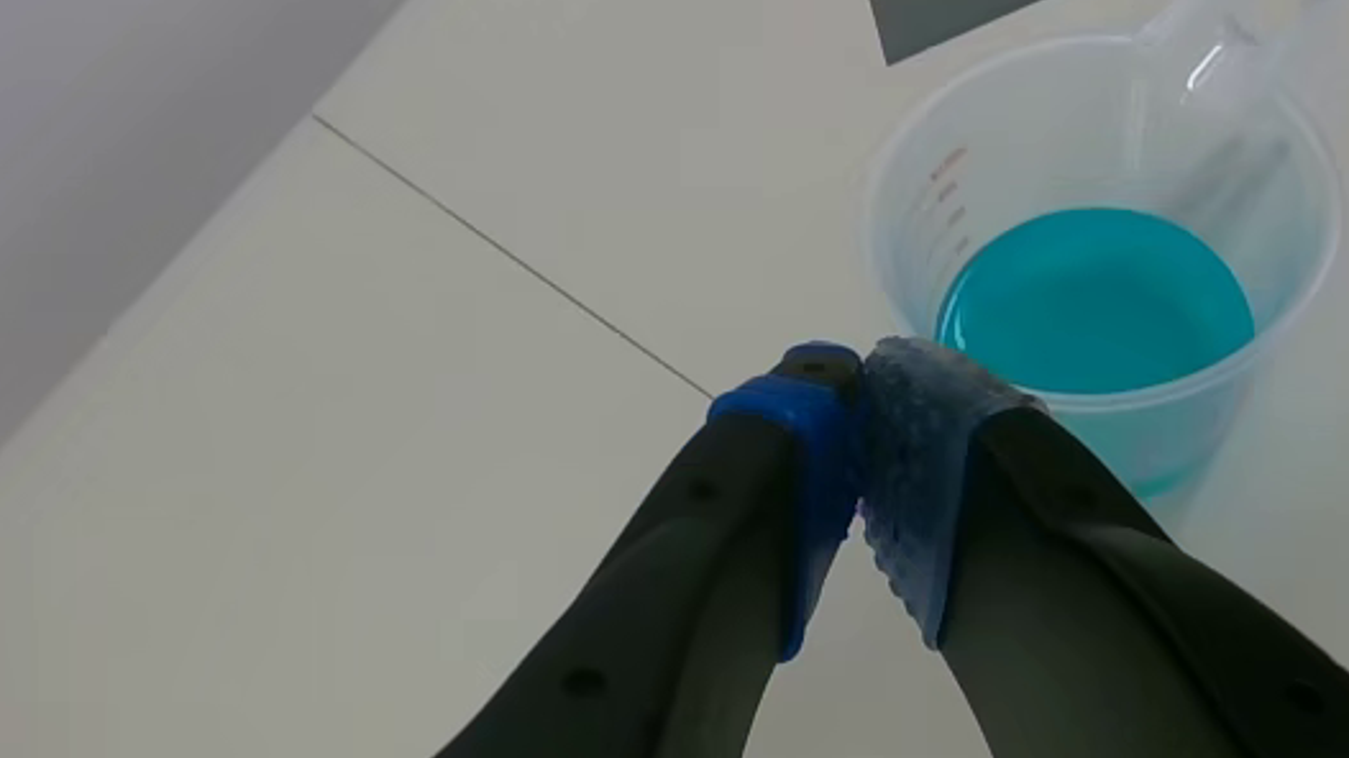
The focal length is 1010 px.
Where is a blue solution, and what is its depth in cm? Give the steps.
Position in the image: (1084, 300)
Edge pixels: (945, 300), (1245, 300)
Apparent size = 1245 − 945 = 300 px
Physical size ≈ 7.7 cm
Depth = focal length × physical size ÷ apparent size = 1010 × 7.7 ÷ 300 = 25.9 cm
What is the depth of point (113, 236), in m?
0.53
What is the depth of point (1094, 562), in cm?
6.9
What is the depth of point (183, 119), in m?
0.52
